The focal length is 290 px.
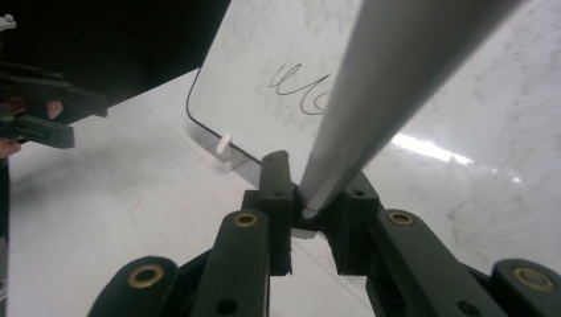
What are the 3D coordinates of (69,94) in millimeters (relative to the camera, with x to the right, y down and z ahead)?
(-232, -70, 314)

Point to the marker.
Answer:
(390, 85)

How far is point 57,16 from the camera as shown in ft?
1.497

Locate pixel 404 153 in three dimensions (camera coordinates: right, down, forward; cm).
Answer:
(7.8, -0.3, 18.0)

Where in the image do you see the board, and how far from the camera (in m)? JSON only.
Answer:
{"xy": [277, 40], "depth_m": 0.281}

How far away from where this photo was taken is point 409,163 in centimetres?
17.6

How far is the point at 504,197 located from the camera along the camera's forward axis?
0.143 m

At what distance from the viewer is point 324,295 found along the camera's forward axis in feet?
0.620

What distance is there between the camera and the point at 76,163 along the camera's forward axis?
0.375m

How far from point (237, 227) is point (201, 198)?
0.742 ft

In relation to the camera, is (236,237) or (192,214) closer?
(236,237)

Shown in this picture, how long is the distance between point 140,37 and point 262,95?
1.234ft

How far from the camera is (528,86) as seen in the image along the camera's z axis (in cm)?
14.8

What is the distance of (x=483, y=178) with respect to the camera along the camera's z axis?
151 mm

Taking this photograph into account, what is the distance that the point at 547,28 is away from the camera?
5.84 inches

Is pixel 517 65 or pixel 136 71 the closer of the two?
pixel 517 65

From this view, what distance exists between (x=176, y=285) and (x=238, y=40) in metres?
0.311

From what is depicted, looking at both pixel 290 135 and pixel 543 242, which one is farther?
pixel 290 135

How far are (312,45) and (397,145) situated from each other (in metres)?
0.121
